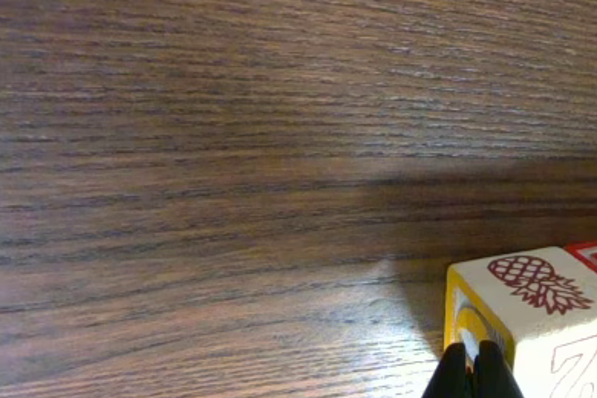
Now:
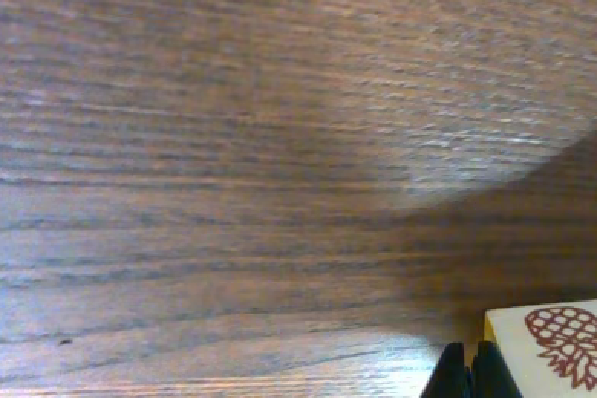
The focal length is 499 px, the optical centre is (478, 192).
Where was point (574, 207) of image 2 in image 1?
[387, 167]
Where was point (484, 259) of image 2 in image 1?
[290, 230]
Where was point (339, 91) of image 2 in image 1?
[64, 54]
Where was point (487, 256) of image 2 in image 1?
[293, 226]
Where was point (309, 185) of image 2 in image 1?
[50, 164]
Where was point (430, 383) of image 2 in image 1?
on the gripper
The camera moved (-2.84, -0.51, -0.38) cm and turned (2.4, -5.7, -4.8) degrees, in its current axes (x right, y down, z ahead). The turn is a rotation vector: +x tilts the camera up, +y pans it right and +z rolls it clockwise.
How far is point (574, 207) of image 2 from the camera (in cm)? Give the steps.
In image 1: (387, 167)
Lens distortion: small
Corrected for the turn = (387, 167) rotated by (-2.4, 5.7, 4.8) degrees = (439, 183)
Disparity in x = 439 - 574 = -135 px
Pixels from centre = 439 - 478 = -39 px
Depth = (focal length · move right - pixels from centre · move ahead) / disparity = (499 · (-2.84) - (-39) · (-0.38)) / (-135) = (-1417.16 - 14.82) / (-135) = -1431.98 / (-135) = 10.6 cm
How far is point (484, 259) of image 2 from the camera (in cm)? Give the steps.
In image 1: (290, 230)
Lens distortion: small
Corrected for the turn = (290, 230) rotated by (-2.4, 5.7, 4.8) degrees = (341, 236)
Disparity in x = 341 - 484 = -143 px
Pixels from centre = 341 - 478 = -137 px
Depth = (focal length · move right - pixels from centre · move ahead) / disparity = (499 · (-2.84) - (-137) · (-0.38)) / (-143) = (-1417.16 - 52.06) / (-143) = -1469.22 / (-143) = 10.3 cm
